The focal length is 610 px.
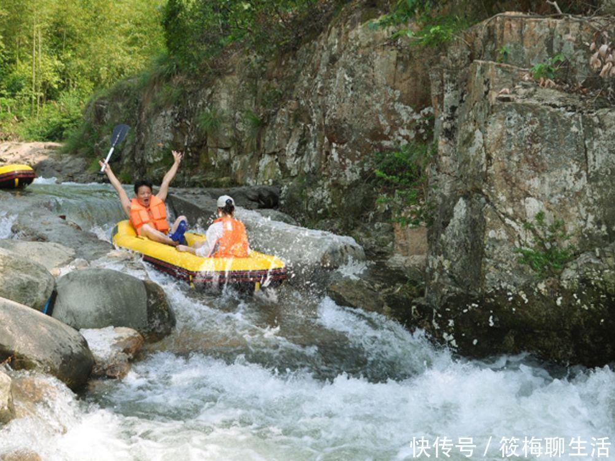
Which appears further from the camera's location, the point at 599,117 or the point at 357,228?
the point at 357,228

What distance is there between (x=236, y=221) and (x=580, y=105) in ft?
10.7

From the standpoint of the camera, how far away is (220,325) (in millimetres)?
5246

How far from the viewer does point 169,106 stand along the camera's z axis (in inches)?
492

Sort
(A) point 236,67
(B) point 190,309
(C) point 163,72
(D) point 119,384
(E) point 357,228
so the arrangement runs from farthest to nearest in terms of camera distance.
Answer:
1. (C) point 163,72
2. (A) point 236,67
3. (E) point 357,228
4. (B) point 190,309
5. (D) point 119,384

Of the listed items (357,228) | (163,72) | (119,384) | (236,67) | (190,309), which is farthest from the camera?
(163,72)

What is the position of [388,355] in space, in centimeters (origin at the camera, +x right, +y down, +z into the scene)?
(62, 97, 474)

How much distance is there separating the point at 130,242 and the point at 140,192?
2.14 feet

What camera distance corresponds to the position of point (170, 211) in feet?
29.0

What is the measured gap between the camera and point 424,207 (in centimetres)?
621

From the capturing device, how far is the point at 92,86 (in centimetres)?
2198

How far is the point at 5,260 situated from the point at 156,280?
1842mm

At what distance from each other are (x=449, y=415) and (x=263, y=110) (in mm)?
7056

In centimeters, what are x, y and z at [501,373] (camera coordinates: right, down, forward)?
(135, 99, 425)

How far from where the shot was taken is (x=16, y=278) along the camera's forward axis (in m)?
4.44

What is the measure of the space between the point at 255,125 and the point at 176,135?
9.47 ft

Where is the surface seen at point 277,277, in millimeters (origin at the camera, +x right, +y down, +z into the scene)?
(-290, 466, 6020)

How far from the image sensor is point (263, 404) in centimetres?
390

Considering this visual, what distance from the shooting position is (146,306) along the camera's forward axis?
4867 millimetres

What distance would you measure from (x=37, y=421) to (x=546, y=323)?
3305mm

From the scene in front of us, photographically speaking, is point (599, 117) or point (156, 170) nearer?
point (599, 117)

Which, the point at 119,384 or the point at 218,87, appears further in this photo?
the point at 218,87

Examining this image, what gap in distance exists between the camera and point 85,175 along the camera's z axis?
1436cm
